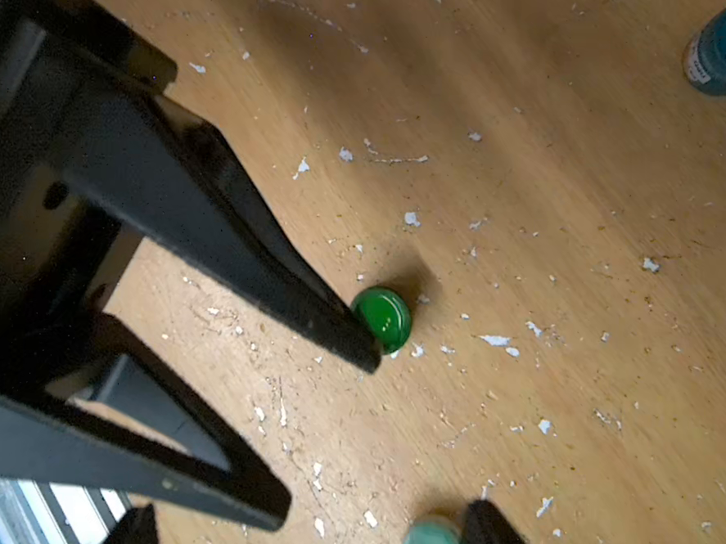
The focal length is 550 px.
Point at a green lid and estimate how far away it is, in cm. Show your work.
Position in the image: (380, 305)
Opposite edges: (366, 289), (405, 341)
Size in the image = √((405 − 366)² + (341 − 289)²) = 65 px
Real size ≈ 3.1 cm
Depth = focal length × real size / size in the image = 550 × 3.1 / 65 = 26.2 cm
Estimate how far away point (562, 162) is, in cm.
28.2
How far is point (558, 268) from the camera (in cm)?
28.1
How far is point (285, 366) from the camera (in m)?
0.316
